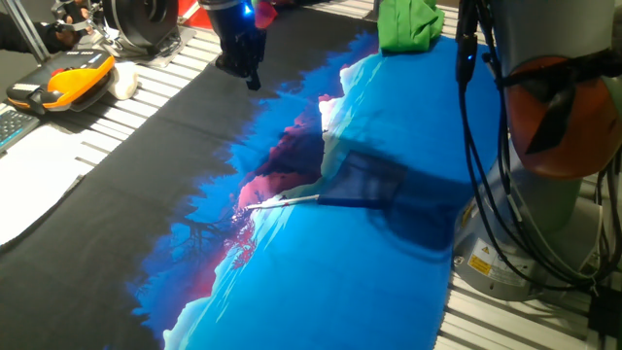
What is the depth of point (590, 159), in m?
0.476
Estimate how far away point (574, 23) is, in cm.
44.2
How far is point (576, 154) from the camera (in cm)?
47.7
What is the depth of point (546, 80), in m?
0.470
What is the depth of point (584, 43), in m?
0.444
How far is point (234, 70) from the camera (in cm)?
75.7
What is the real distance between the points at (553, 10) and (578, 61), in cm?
5.8
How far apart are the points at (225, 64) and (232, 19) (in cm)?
7.2
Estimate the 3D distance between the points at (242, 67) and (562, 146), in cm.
53.3
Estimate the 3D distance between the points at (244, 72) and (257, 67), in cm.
3.6
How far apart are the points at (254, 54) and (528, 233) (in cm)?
52.8
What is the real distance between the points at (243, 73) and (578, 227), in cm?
58.1
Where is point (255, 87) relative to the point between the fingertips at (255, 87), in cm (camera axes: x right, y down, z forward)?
0.2, 0.1, -1.6
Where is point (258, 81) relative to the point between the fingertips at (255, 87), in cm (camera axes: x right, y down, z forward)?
0.7, -1.0, -1.3
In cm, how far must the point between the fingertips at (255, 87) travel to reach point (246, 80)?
3.0
